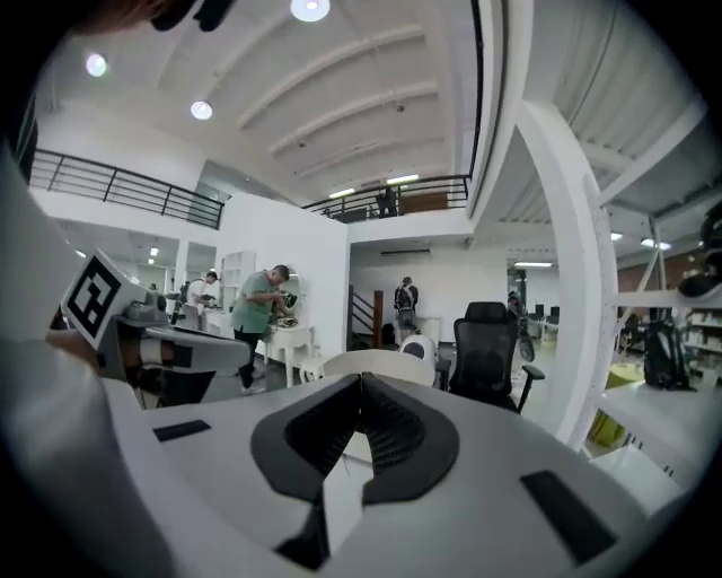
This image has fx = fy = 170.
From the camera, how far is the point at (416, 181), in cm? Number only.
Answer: 326.8
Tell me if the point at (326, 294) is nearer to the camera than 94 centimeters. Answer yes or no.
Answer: No
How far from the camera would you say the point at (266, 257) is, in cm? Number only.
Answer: 260.7
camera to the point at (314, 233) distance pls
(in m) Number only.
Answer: 2.234
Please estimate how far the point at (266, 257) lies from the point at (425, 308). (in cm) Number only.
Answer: 363.6
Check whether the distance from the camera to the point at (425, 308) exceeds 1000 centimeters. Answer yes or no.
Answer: No
